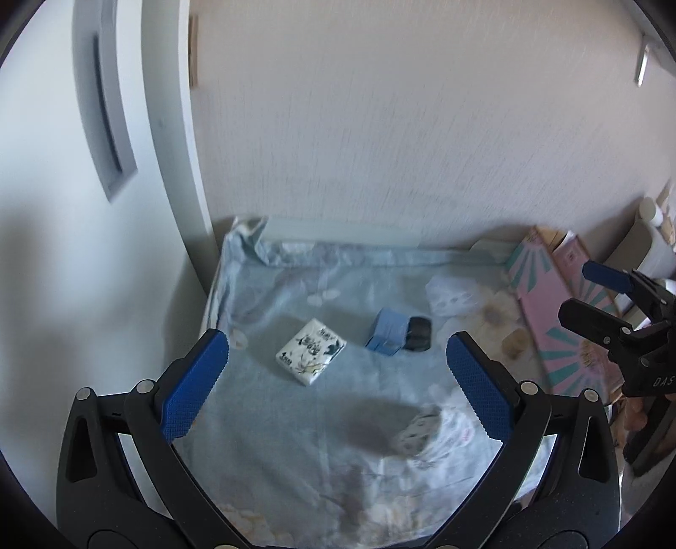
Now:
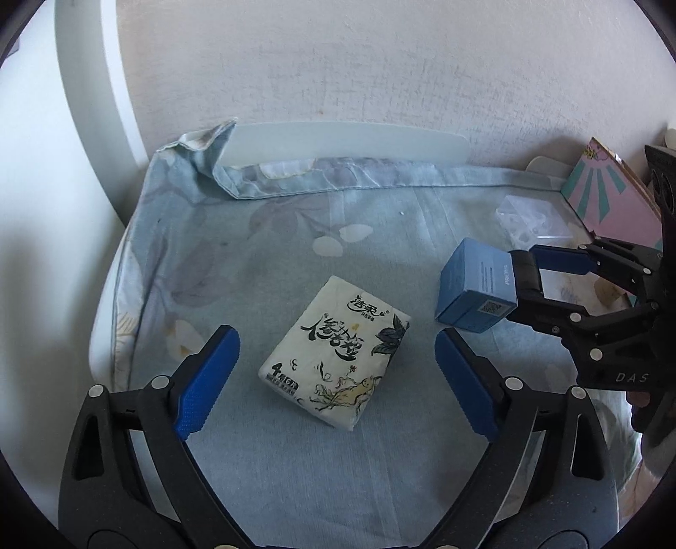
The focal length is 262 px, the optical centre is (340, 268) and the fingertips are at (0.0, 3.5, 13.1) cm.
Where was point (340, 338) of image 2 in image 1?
[311, 345]
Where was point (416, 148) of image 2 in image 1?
[380, 239]
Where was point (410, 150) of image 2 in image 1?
[376, 240]
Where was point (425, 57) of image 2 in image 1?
[388, 186]
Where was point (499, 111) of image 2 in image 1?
[445, 213]
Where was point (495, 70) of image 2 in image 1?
[442, 188]
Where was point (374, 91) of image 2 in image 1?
[355, 204]
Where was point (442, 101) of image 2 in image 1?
[400, 210]
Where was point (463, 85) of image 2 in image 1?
[415, 200]
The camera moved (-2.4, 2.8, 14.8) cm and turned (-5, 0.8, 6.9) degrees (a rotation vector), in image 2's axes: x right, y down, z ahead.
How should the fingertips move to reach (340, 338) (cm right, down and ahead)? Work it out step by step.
In image 1: (311, 345)
Lens distortion: too large to triangulate
Depth by eye ≈ 11.2 cm
Right of the camera = (x − centre x) × depth / focal length = (340 − 340) × 11.2 / 262 = 0.0 cm
Down from the camera = (y − centre y) × depth / focal length = (338 − 268) × 11.2 / 262 = 3.0 cm
From the fingertips = (right, down, depth) − fingertips = (0.0, 3.0, 11.2) − (0.0, 3.5, 13.1) = (0.0, -0.5, -1.9) cm
Would the fingertips close on that exact spot? yes
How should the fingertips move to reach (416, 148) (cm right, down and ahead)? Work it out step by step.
In image 1: (380, 239)
Lens distortion: too large to triangulate
Depth by eye ≈ 20.9 cm
Right of the camera ≈ 6.8 cm
Down from the camera ≈ -10.8 cm
From the fingertips = (right, down, depth) − fingertips = (6.8, -10.8, 20.9) − (0.0, 3.5, 13.1) = (6.8, -14.3, 7.8) cm
Would the fingertips close on that exact spot? no
